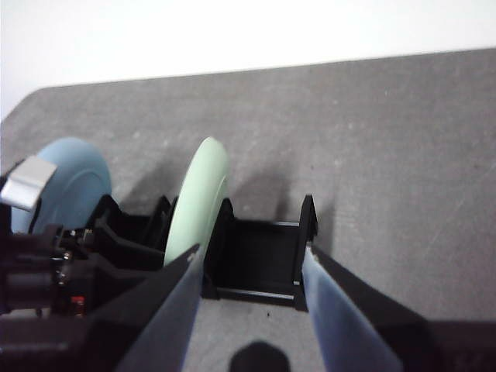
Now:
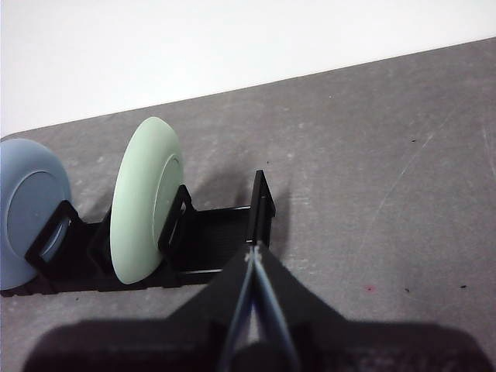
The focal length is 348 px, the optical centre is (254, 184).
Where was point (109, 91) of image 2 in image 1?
[145, 55]
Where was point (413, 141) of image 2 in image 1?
[475, 167]
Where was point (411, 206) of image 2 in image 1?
[465, 249]
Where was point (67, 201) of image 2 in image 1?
[108, 195]
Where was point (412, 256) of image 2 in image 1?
[460, 309]
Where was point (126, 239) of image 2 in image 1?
hidden
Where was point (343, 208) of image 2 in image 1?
[391, 238]
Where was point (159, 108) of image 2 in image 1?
[196, 79]
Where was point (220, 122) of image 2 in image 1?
[262, 107]
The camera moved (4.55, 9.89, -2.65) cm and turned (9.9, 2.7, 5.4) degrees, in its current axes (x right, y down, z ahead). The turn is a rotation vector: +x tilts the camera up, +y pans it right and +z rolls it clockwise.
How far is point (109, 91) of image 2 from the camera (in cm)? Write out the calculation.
Same point in image 1: (145, 55)
Lens distortion: small
Without the rotation = (145, 55) rotated by (-9.9, -2.7, -5.4) degrees = (123, 129)
Parallax in y = 129 − 91 = 38 px
Pixels from centre = 129 − 184 = -55 px
Depth = (focal length × move down − pixels from centre × move ahead) / parallax = (348 × 9.89 − (-55) × (-2.65)) / 38 = (3441.72 − 145.75) / 38 = 3295.97 / 38 = 86.7 cm
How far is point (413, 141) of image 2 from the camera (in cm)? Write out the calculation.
Same point in image 1: (475, 167)
Lens distortion: small
Without the rotation = (475, 167) rotated by (-9.9, -2.7, -5.4) degrees = (453, 207)
Parallax in y = 207 − 141 = 66 px
Pixels from centre = 207 − 184 = 23 px
Depth = (focal length × move down − pixels from centre × move ahead) / parallax = (348 × 9.89 − 23 × (-2.65)) / 66 = (3441.72 − (-60.95)) / 66 = 3502.67 / 66 = 53.1 cm
